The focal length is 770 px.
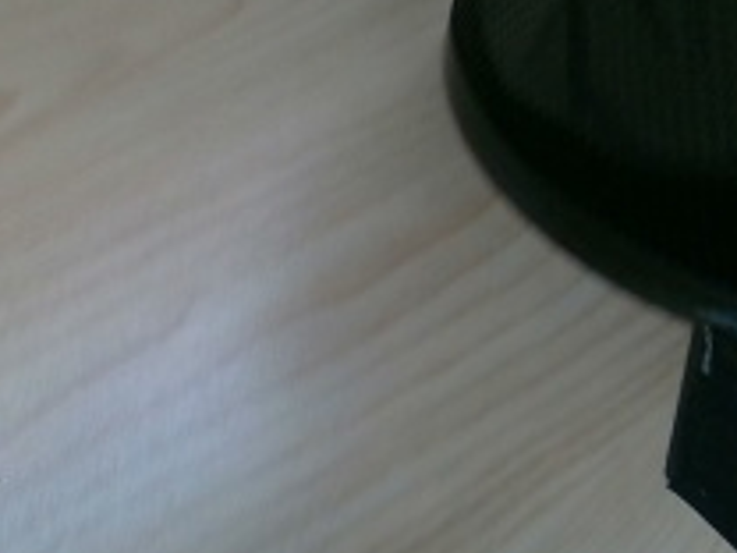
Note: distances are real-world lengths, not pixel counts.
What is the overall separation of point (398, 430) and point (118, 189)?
9.7 centimetres

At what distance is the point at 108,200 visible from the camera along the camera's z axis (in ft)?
0.647

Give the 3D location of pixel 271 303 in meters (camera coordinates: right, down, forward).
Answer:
(-0.024, 0.007, 0.188)

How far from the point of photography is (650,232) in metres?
0.209

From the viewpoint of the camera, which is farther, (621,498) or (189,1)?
(189,1)

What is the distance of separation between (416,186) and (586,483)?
89mm

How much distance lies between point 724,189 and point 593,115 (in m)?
0.034

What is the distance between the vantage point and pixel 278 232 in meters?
0.201

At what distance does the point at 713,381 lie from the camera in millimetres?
90

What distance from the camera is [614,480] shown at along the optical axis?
17.9 cm

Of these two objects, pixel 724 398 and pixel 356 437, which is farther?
pixel 356 437

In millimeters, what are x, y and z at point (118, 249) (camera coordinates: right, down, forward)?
(-64, -7, 189)

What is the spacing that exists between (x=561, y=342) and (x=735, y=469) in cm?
11.1

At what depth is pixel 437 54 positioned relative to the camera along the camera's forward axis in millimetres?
255

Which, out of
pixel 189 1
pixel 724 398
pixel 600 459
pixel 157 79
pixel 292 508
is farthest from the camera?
pixel 189 1

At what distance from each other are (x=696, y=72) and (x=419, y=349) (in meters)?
0.085

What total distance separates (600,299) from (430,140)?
0.215 feet

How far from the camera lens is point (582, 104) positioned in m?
0.201

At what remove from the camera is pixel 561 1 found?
193 mm

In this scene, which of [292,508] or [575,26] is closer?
[292,508]

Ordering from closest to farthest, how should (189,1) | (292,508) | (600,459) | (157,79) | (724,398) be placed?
(724,398) → (292,508) → (600,459) → (157,79) → (189,1)

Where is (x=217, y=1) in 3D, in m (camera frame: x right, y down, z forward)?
(-0.051, -0.091, 0.253)

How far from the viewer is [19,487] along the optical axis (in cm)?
15.0
